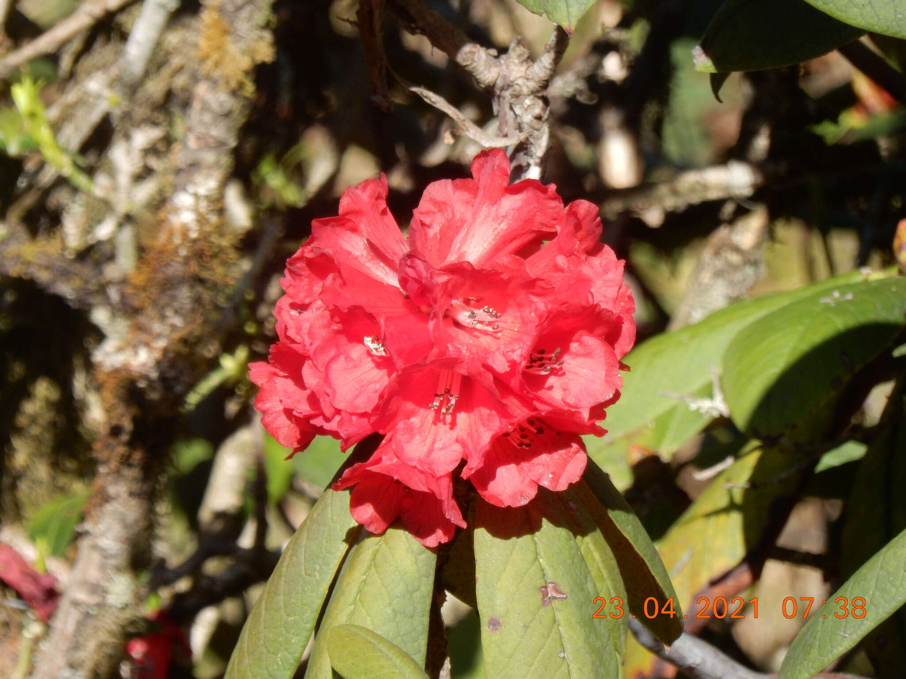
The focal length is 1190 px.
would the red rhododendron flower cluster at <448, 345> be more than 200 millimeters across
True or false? False
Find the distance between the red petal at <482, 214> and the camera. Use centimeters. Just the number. 36.4
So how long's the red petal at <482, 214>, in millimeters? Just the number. 46
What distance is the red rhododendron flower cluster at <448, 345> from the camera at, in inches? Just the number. 13.5
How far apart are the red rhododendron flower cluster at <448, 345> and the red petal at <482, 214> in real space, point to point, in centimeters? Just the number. 4.6
